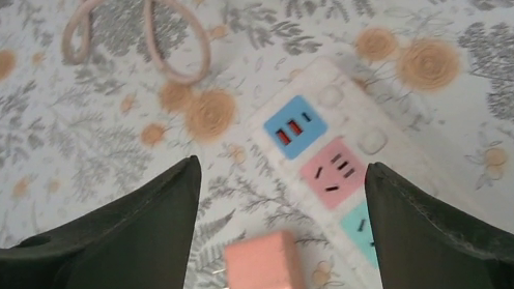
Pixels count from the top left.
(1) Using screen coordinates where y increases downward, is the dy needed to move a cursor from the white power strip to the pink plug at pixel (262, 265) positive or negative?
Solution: positive
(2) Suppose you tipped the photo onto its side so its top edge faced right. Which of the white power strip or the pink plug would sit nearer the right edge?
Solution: the white power strip
